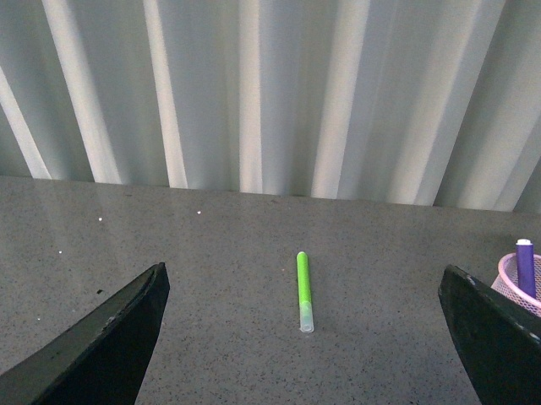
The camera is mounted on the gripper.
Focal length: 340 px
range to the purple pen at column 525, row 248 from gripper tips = 39.2 cm.
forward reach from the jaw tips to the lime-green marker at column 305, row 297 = 23.9 cm.
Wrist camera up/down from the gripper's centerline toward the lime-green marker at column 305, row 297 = Down.
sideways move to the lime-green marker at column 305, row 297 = Right 3.7 cm.
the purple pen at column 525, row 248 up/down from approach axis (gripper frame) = Down 15.9 cm.
